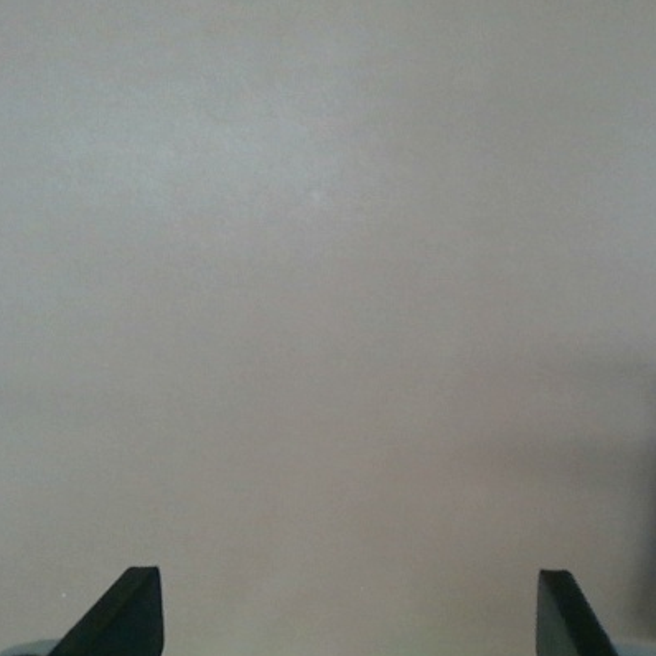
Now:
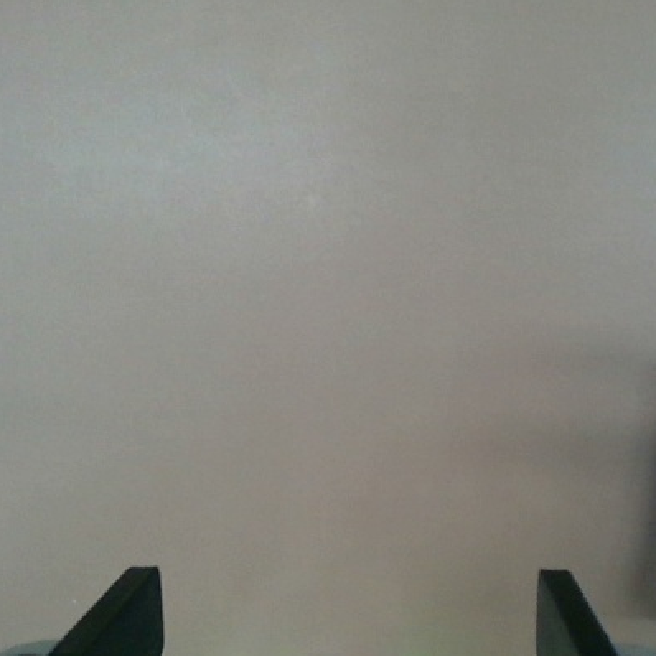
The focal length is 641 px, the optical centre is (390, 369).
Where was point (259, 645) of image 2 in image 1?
[248, 648]
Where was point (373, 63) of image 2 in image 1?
[383, 57]
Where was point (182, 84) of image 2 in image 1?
[188, 74]
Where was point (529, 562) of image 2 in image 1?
[529, 575]
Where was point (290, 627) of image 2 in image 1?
[281, 631]
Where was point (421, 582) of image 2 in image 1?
[415, 591]
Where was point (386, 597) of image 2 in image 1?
[379, 605]
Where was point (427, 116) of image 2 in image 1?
[437, 113]
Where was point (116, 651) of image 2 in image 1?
on the gripper
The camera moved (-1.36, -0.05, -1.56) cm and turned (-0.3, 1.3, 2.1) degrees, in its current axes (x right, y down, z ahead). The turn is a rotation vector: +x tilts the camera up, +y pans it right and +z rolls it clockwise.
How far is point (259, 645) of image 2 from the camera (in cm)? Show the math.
Same point in image 1: (248, 648)
Lens distortion: small
Corrected for the turn = (248, 648) rotated by (0.3, -1.3, -2.1) degrees = (243, 651)
Disparity in x = 243 - 259 = -16 px
Pixels from centre = 243 - 390 = -147 px
Depth = (focal length * move right - pixels from centre * move ahead) / disparity = (641 * (-1.36) - (-147) * (-1.56)) / (-16) = (-871.76 - 229.32) / (-16) = -1101.08 / (-16) = 68.8 cm
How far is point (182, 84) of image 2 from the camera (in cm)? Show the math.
Same point in image 1: (188, 74)
Lens distortion: small
Corrected for the turn = (188, 74) rotated by (0.3, -1.3, -2.1) degrees = (161, 76)
Disparity in x = 161 - 182 = -21 px
Pixels from centre = 161 - 390 = -229 px
Depth = (focal length * move right - pixels from centre * move ahead) / disparity = (641 * (-1.36) - (-229) * (-1.56)) / (-21) = (-871.76 - 357.24) / (-21) = -1229 / (-21) = 58.5 cm
